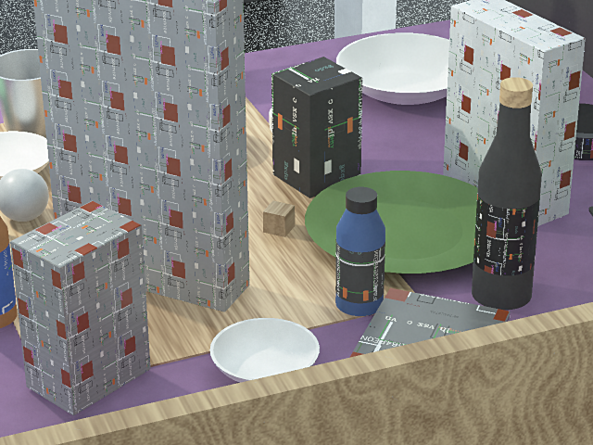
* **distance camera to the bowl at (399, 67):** 2.04 meters
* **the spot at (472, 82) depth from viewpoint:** 1.71 meters
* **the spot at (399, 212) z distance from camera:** 1.73 meters
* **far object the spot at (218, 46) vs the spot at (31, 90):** The spot at (31, 90)
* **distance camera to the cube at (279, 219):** 1.69 meters
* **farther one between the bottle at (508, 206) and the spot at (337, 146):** The spot at (337, 146)
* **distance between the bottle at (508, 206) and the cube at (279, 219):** 0.28 meters
